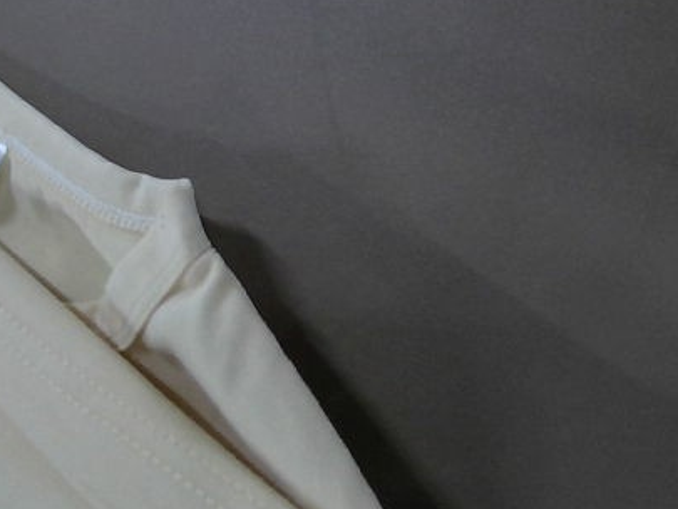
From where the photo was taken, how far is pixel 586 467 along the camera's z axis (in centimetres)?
18.6

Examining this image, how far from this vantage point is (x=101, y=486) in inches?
7.92

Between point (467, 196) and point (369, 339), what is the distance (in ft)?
0.148

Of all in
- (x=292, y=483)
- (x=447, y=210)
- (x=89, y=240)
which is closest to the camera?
(x=292, y=483)

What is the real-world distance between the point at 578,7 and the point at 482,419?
103mm

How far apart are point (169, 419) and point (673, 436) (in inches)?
4.66

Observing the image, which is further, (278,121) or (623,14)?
(278,121)

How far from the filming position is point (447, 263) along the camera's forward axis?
0.198 meters

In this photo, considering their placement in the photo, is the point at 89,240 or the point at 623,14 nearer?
the point at 623,14

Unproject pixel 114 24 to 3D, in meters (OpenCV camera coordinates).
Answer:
(-0.070, -0.072, 0.237)

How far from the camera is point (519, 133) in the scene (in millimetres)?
193

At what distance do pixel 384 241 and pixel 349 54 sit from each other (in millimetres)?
52

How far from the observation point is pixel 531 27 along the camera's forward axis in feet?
0.633

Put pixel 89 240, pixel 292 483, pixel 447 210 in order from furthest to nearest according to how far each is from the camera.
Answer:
pixel 89 240
pixel 447 210
pixel 292 483

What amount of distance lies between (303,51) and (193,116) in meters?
0.039

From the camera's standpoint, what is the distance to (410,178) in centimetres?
20.2

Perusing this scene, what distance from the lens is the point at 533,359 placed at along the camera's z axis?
0.191m

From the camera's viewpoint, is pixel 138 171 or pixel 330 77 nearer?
pixel 330 77

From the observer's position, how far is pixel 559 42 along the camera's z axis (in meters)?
0.190

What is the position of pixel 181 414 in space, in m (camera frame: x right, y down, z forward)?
(-0.040, 0.040, 0.194)

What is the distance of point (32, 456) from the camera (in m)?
0.227

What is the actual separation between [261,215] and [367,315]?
4.2cm

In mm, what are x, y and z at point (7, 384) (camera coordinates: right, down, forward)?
(-95, 37, 218)
